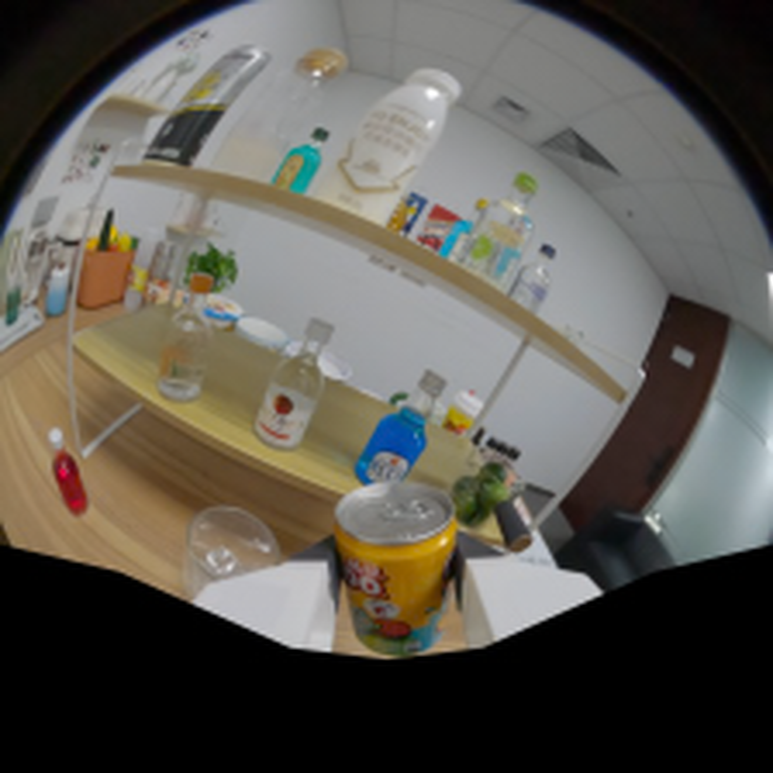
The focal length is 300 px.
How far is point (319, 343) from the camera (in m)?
0.194
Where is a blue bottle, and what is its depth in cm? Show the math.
Position in the image: (395, 443)
Edges: (382, 417), (427, 443)
Apparent size = sqrt((427 - 382)^2 + (443 - 417)^2) = 52 px
Real size: about 3.8 cm
Depth = focal length * real size / apparent size = 300 * 3.8 / 52 = 21.9 cm
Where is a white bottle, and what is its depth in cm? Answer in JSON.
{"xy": [377, 167], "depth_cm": 14.0}
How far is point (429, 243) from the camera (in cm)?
178.8
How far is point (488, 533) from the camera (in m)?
0.236
